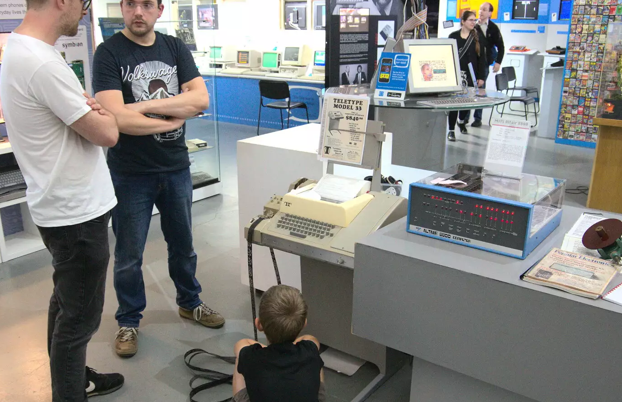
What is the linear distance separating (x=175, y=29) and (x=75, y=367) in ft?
11.5

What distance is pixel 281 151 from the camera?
300 cm

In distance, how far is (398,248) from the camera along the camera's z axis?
1993 millimetres

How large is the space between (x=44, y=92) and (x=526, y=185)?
65.5 inches

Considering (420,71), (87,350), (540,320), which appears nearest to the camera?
(540,320)

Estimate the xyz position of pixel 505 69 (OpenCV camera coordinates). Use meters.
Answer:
(2.64, -1.78, 7.87)

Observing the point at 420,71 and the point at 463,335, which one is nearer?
the point at 463,335

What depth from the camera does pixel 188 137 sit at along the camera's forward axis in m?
5.49

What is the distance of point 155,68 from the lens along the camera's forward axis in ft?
8.35

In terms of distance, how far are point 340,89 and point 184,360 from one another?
1825 millimetres

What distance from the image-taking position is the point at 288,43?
9542mm

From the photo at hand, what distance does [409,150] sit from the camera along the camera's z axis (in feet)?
15.2

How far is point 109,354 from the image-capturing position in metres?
2.75

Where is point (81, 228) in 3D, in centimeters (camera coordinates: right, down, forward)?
(-77, 9, 188)

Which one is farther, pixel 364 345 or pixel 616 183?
pixel 616 183

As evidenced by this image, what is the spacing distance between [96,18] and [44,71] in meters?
3.27

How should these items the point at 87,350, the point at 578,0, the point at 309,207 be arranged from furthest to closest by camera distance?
1. the point at 578,0
2. the point at 87,350
3. the point at 309,207

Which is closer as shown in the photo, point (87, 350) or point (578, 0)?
point (87, 350)

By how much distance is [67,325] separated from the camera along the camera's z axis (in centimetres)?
195

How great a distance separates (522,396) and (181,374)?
148cm

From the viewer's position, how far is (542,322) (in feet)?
5.57

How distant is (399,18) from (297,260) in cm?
244

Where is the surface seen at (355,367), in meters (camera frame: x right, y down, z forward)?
(0.20, 0.77, 2.61)
